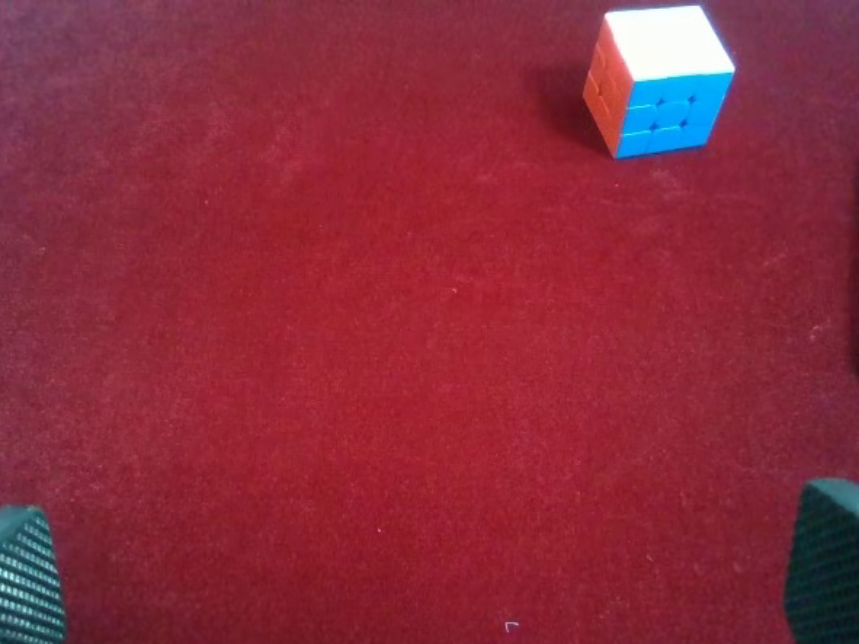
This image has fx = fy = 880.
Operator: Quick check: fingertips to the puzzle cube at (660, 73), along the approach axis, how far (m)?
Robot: That'd be 0.376 m.
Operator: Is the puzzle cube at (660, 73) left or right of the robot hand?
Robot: Looks like right.
